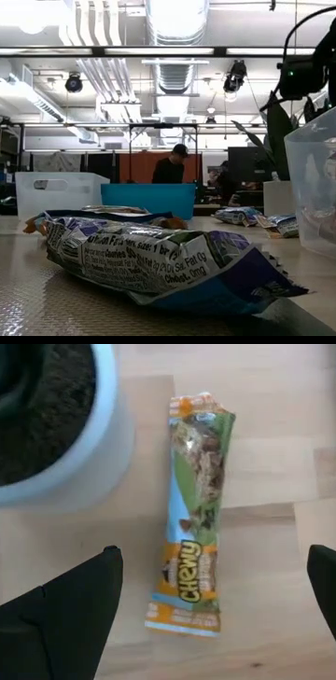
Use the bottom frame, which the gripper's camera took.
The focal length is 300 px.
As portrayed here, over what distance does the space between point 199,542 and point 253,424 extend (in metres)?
0.086

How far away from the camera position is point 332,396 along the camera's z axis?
0.194m

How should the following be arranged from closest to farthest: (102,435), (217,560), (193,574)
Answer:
(102,435), (193,574), (217,560)

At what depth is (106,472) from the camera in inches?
5.87

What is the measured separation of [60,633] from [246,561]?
0.458ft

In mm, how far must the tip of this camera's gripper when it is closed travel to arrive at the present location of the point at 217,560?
80

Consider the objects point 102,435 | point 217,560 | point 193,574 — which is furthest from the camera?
point 217,560

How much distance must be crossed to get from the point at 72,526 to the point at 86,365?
97 mm

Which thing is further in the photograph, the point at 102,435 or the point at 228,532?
the point at 228,532

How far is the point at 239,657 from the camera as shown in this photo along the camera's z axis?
0.598 ft

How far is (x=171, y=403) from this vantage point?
0.190 meters

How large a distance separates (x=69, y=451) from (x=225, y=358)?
13.3cm

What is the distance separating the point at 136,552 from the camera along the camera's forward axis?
0.610 feet

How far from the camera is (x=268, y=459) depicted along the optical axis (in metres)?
0.191

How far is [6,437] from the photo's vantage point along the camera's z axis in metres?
0.117

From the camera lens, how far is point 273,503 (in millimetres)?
189

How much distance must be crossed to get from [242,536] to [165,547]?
5.1cm

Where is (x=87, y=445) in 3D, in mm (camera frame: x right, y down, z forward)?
(-30, -25, 116)

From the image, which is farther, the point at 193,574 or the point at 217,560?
the point at 217,560

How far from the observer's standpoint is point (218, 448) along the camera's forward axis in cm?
17.2

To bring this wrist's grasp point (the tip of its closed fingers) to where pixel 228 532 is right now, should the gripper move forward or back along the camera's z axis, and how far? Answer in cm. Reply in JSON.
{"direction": "forward", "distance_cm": 8.0}

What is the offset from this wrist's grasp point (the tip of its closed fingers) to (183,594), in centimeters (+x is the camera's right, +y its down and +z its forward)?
(-1.2, 2.7, 5.9)

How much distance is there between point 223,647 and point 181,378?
0.170 m

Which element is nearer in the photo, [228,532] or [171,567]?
[171,567]

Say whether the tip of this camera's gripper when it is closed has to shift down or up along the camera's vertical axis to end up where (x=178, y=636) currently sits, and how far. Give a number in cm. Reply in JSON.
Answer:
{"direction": "down", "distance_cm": 5.7}

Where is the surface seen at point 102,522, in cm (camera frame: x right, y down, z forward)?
(-3.9, 0.6, 18.7)

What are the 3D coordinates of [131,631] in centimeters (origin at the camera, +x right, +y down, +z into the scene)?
(-2.1, 7.1, 18.3)
